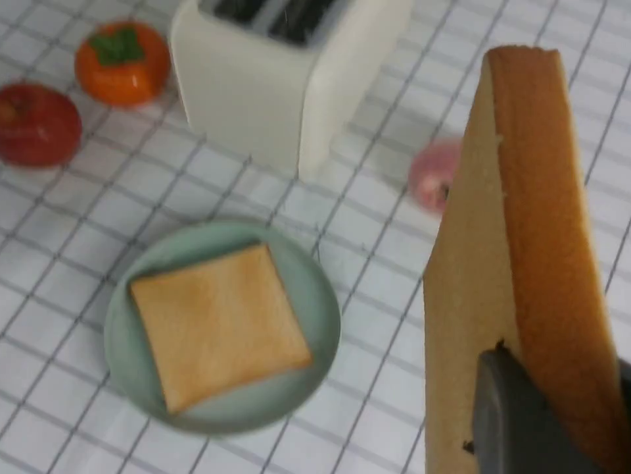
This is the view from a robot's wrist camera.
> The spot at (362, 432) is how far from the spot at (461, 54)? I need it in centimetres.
Roughly 38.1 centimetres.
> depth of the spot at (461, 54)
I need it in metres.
Roughly 0.608 metres.
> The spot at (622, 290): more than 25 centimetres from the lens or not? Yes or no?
Yes.
